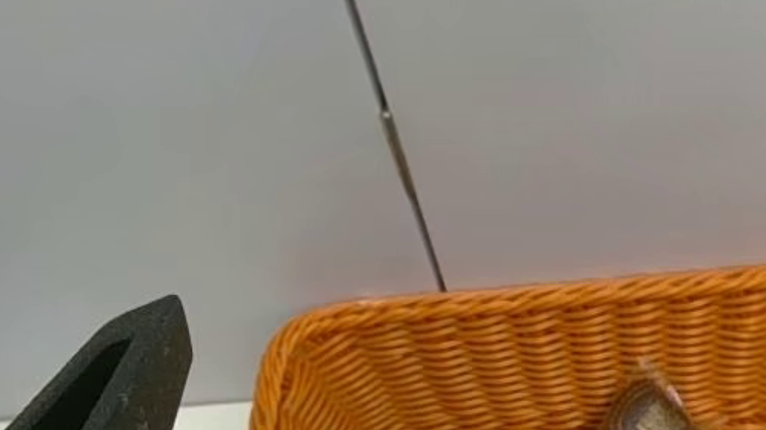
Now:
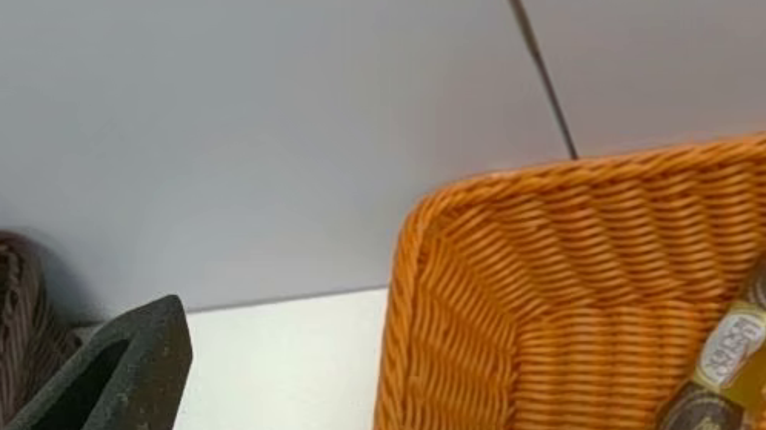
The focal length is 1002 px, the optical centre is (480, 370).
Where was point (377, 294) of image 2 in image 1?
[232, 408]
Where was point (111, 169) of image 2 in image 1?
out of view
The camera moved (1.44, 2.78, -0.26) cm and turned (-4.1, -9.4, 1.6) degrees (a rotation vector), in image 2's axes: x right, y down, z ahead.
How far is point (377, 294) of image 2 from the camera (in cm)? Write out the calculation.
Same point in image 1: (232, 408)
Lens distortion: small
Without the rotation = (232, 408) rotated by (4.1, 9.4, -1.6) degrees = (401, 341)
Shift in y = 341 - 294 = 47 px
Pixels from centre = 341 - 370 = -29 px
Depth = (focal length * move down - pixels from centre * move ahead) / shift = (1002 * 2.78 - (-29) * (-0.26)) / 47 = (2785.56 - 7.54) / 47 = 2778.02 / 47 = 59.1 cm
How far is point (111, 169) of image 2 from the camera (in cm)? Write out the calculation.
Same point in image 1: out of view, so can't triangulate
Estimated depth ≈ 49.9 cm
